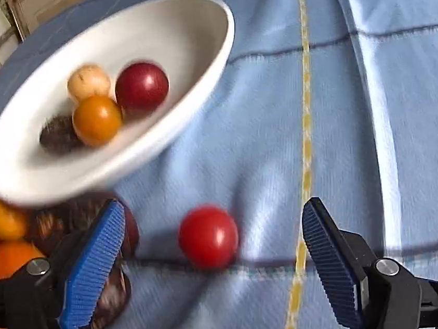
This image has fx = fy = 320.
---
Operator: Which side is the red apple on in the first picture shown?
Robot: left
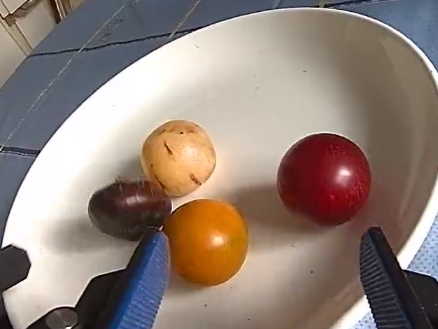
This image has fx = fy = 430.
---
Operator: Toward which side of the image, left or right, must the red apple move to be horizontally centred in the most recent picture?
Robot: left
